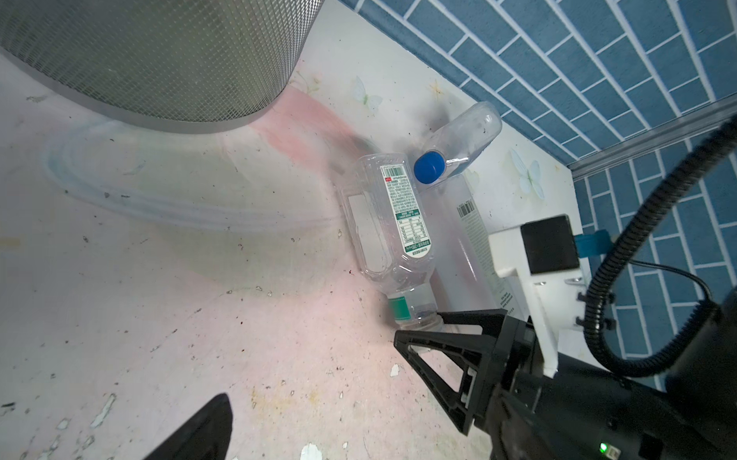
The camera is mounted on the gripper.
Q1. what is distance of the blue-capped bottle @ (460,138) to the camera
No need to be exact.
A1. ~318mm

Q2. Find the distance between the surface at (398,374) and the camera. No need to be exact.
A2. ~249mm

Q3. The surface at (472,77) is further than the surface at (334,389) by how much? No need to be exact.
A3. ~276mm

Q4. Estimate how far from the lens the surface at (58,176) is. No need to be exact.
A4. ~158mm

Q5. Is the surface at (581,116) set back farther from the camera than the surface at (363,90)? Yes or no?
A5. yes

Q6. Give me the range from the camera to the surface at (478,382). No need to be exact.
A6. ~165mm

